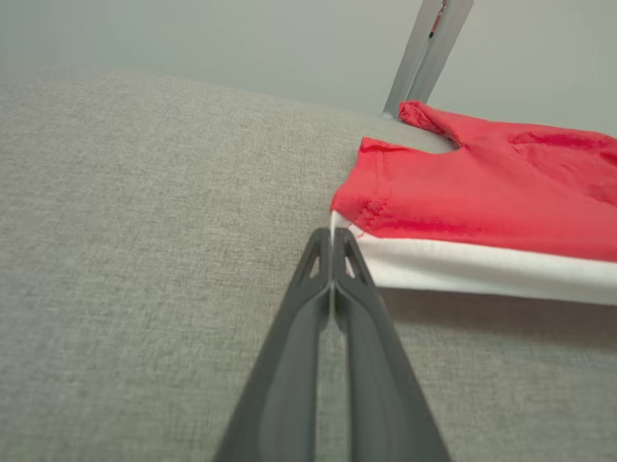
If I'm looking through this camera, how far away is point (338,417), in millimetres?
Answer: It's roughly 109 millimetres from the lens.
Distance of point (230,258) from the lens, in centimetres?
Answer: Its depth is about 14.3 centimetres.
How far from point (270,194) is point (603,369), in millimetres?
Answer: Best guess: 183 millimetres.
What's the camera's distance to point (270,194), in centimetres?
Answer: Close to 17.6 centimetres.
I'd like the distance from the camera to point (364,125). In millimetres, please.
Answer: It's roughly 262 millimetres from the lens.
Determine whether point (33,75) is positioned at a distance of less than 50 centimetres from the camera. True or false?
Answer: true
